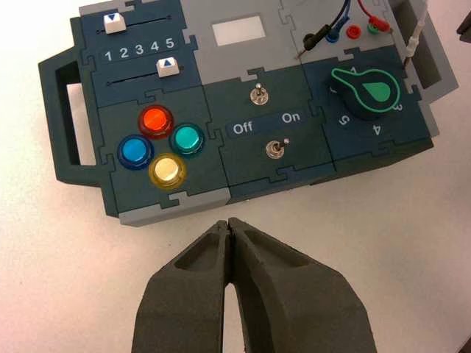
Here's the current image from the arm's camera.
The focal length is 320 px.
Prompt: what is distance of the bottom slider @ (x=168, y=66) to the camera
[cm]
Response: 28 cm.

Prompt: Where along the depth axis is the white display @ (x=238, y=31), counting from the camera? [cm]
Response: 31 cm.

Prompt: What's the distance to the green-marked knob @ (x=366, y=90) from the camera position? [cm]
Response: 28 cm.

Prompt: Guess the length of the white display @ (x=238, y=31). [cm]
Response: 5 cm.

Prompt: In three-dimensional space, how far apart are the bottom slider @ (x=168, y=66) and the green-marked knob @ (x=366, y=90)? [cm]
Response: 18 cm.

